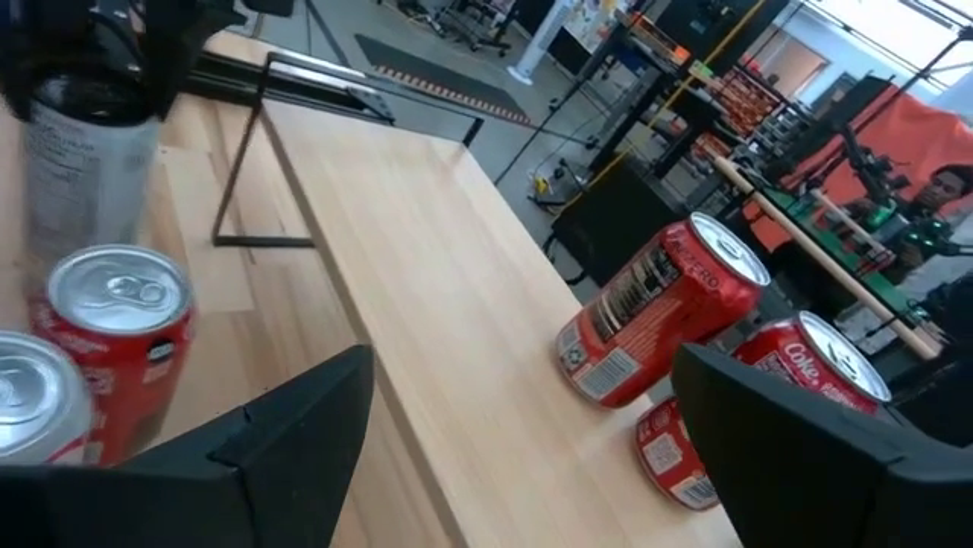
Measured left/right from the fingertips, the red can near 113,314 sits 17.5cm to the left.
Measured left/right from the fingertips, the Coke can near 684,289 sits 9.4cm to the right.
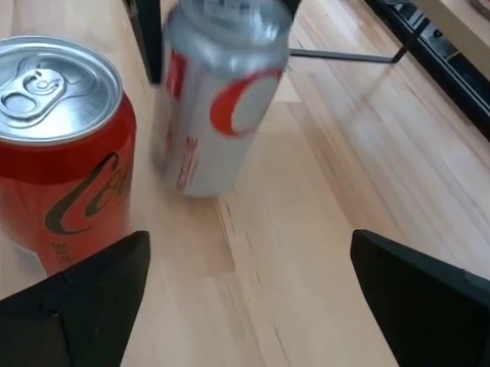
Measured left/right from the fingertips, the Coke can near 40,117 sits 7.1cm to the left.
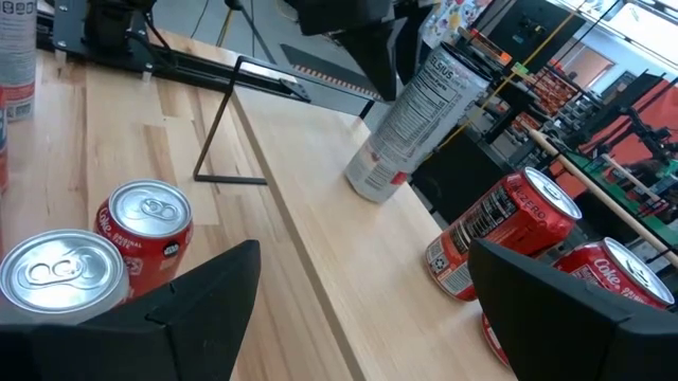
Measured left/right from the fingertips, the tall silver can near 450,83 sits 7.9cm to the right.
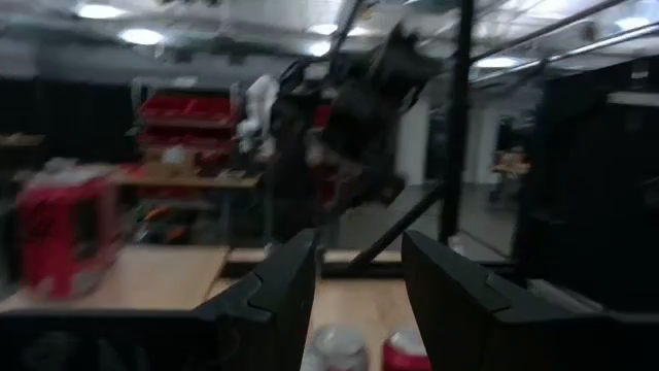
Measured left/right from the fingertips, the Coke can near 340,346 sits 0.2cm to the left.
